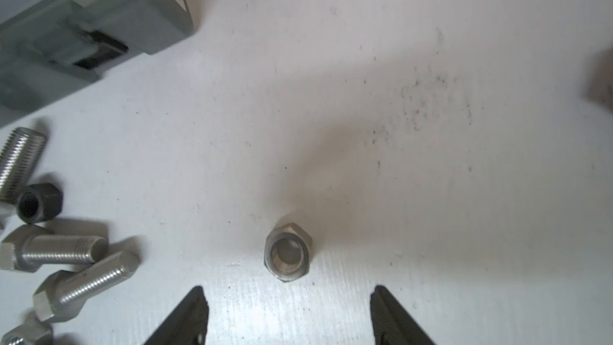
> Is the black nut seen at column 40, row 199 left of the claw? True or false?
True
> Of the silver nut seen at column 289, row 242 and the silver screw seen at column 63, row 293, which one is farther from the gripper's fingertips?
The silver screw
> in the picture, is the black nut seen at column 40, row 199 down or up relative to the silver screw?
Up
